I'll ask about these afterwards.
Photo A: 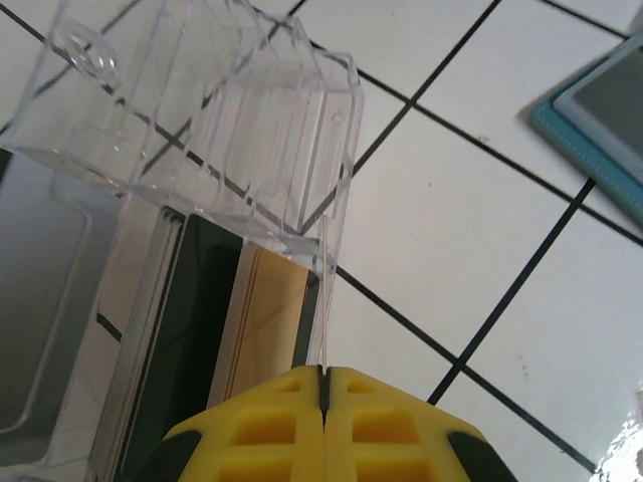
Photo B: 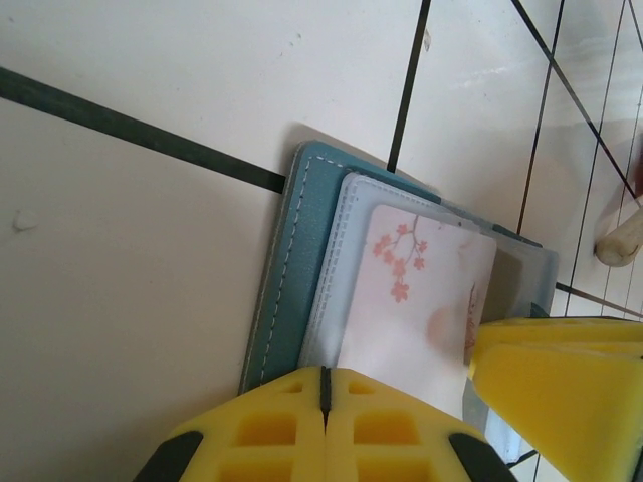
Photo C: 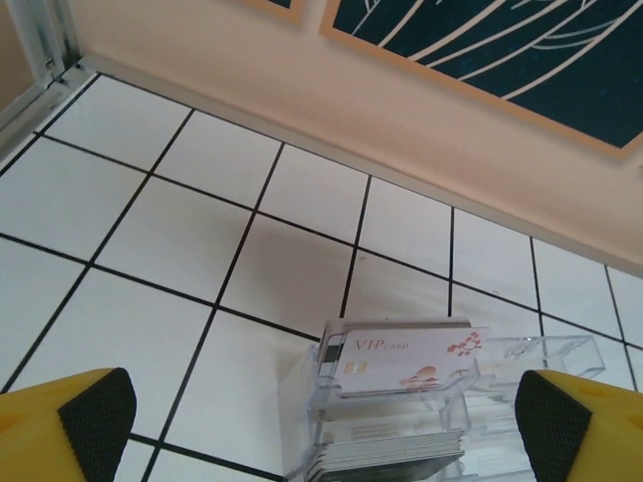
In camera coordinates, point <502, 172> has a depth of 0.438 metres.
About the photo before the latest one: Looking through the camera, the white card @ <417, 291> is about 0.108 metres away.
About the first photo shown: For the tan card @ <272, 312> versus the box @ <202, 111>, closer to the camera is the tan card.
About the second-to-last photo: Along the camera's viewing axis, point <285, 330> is 0.088 metres out.
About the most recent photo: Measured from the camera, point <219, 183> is 0.372 metres away.
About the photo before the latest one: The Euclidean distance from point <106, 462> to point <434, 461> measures 0.056 metres.
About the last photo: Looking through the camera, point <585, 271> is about 0.447 metres away.
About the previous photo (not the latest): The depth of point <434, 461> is 0.057 metres.
